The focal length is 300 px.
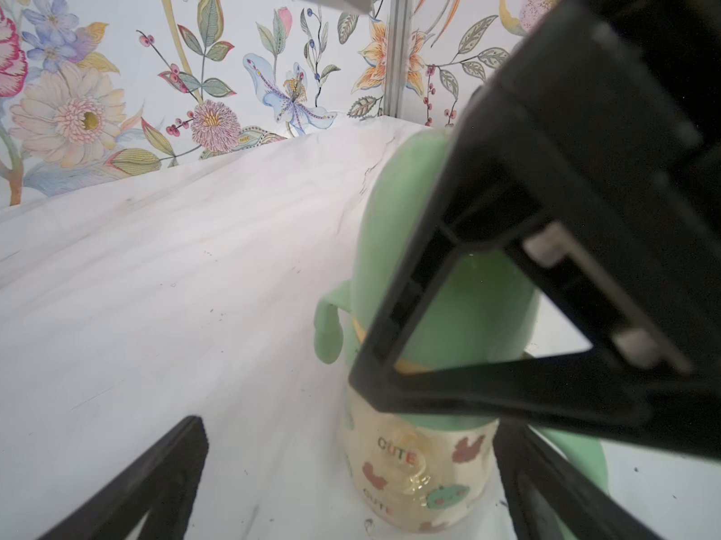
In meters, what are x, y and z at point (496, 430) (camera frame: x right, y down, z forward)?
(0.045, 0.049, 0.102)

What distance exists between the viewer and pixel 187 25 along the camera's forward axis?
45.3 cm

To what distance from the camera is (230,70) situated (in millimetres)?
521

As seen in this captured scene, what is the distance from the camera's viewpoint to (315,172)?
1.531ft

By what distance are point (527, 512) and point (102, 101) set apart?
60.0 centimetres

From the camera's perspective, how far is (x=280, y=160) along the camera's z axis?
498mm

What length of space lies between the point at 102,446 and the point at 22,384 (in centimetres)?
8.1

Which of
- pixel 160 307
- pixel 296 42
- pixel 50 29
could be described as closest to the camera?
pixel 160 307

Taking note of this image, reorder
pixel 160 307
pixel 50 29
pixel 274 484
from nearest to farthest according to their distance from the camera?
pixel 274 484 → pixel 160 307 → pixel 50 29

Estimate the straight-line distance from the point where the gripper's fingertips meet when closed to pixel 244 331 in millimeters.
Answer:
158

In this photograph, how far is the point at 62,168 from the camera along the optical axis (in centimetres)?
41.1

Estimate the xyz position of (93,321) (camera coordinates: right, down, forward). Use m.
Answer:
(-0.207, 0.037, 0.230)

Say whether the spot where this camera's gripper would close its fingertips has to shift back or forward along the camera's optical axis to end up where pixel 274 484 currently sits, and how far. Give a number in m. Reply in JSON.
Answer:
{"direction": "forward", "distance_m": 0.060}

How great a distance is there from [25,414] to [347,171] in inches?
16.20

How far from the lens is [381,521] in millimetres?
147

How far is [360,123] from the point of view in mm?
693

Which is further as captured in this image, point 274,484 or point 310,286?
point 310,286

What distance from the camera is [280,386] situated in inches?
7.75

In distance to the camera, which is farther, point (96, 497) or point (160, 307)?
point (160, 307)

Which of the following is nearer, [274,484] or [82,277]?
[274,484]

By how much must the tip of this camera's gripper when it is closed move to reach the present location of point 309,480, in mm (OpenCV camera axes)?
(-25, 54, 62)

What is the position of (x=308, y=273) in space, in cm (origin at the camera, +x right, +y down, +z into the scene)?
(-4.9, 0.3, 28.1)

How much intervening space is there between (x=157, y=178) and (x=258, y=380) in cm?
37.7

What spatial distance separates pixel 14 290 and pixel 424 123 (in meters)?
0.78

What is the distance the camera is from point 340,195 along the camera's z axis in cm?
40.8

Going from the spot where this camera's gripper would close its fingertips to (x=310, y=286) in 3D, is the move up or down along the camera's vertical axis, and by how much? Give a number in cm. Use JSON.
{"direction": "up", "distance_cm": 3.5}

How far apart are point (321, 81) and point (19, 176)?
530mm
